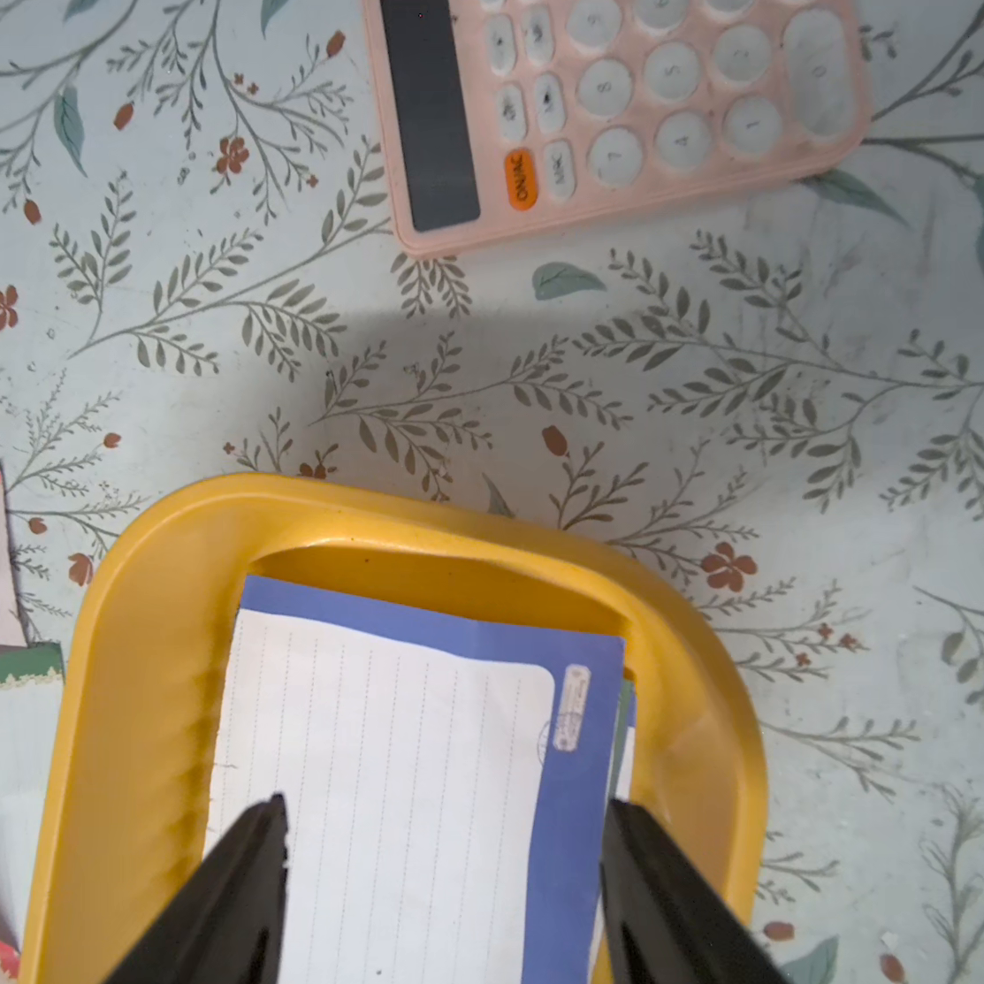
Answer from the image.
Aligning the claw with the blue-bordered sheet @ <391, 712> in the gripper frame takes 2.1 centimeters to the left and 5.1 centimeters down.
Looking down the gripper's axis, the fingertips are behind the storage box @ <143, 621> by 6.9 centimeters.
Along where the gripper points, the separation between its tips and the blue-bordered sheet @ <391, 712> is 7.7 centimeters.
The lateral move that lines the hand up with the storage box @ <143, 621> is 8.6 centimeters to the left.
